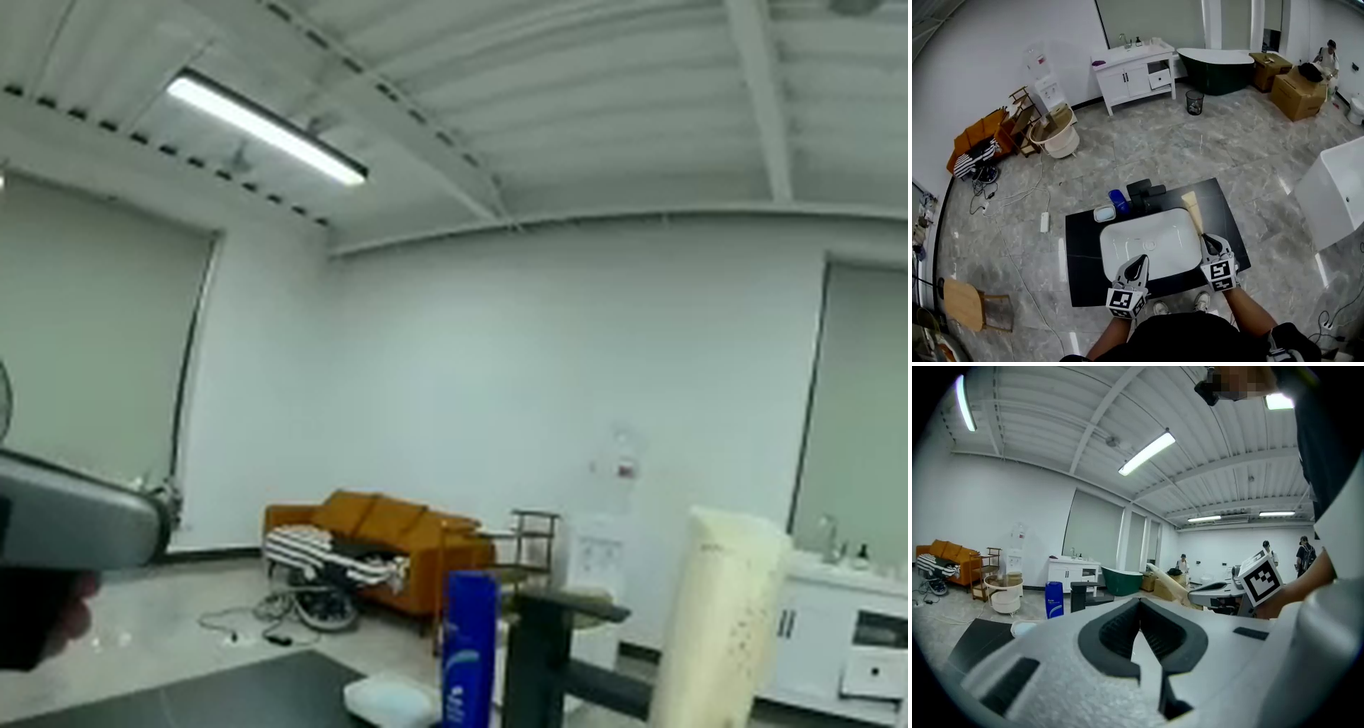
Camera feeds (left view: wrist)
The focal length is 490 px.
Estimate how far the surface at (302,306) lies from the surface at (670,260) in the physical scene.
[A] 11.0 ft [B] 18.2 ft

A

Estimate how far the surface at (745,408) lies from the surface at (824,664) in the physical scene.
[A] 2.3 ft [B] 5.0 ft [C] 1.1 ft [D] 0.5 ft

B

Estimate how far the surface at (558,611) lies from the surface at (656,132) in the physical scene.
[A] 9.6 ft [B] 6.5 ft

A

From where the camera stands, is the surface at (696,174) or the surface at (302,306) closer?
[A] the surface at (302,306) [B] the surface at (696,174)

B

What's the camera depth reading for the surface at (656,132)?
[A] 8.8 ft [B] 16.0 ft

A

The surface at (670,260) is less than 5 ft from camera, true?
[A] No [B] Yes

A

